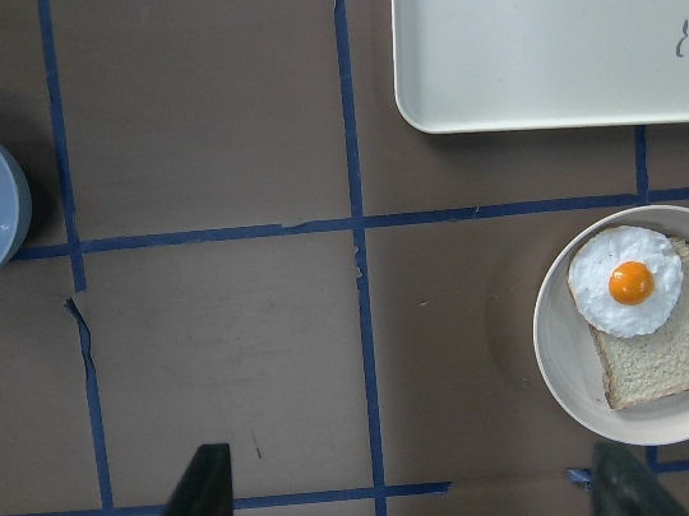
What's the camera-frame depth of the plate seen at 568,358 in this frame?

around 19.4 inches

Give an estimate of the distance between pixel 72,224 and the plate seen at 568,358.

around 17.0 inches

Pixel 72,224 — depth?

around 19.8 inches

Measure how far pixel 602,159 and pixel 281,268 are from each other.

around 11.2 inches

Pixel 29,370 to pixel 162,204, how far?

around 7.3 inches

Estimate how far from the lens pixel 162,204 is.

around 19.7 inches

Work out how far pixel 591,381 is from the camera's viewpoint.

around 19.6 inches

